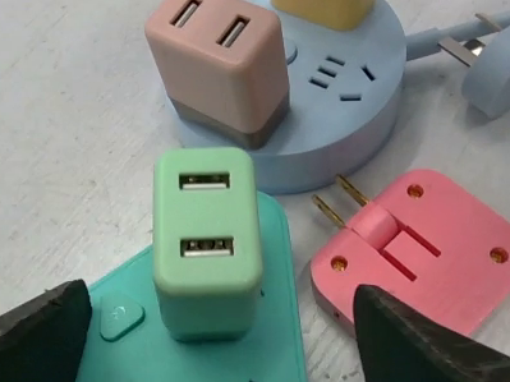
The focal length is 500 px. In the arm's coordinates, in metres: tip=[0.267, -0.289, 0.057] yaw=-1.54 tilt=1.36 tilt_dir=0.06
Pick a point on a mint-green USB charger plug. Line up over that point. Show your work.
Mint-green USB charger plug: pixel (208, 261)
Going straight down, the gripper lands at: (219, 296)
Offset right in the picture ~ 0.004 m
Offset up in the picture ~ -0.005 m, after correcting for the viewing angle (in raw pixels, the point is above the landing spot)
Picture right, in the arm's axes = (cos(yaw), sin(yaw)) = (cos(-1.54), sin(-1.54)) = (0.031, -1.000)
Picture up, in the arm's axes = (-sin(yaw), cos(yaw)) = (1.000, 0.031)
Move = offset right * picture right + offset up * picture up = 0.004 * (0.031, -1.000) + (-0.005) * (1.000, 0.031) = (-0.005, -0.004) m
Goal = tip + move = (0.267, -0.289) + (-0.005, -0.004) = (0.262, -0.293) m
Length of the move = sqrt((-0.005)**2 + (-0.004)**2) = 0.006 m
Already lined up (within 0.02 m)? 0.006 < 0.02, so yes
